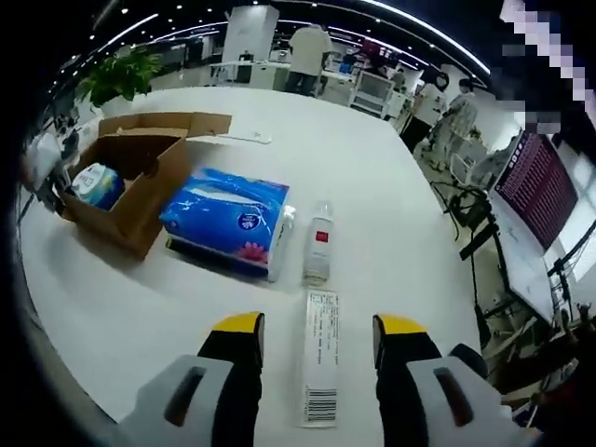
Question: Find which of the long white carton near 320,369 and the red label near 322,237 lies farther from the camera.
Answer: The farther one is the red label.

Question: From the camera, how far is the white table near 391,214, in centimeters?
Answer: It's 35 cm away.

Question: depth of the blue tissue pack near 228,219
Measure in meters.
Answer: Close to 0.18 m.

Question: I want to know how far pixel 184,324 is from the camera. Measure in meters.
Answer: 0.15 m.

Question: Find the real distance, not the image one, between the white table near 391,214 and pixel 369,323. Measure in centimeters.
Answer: Best guess: 21 cm.

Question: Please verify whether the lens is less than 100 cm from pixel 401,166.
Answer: Yes.

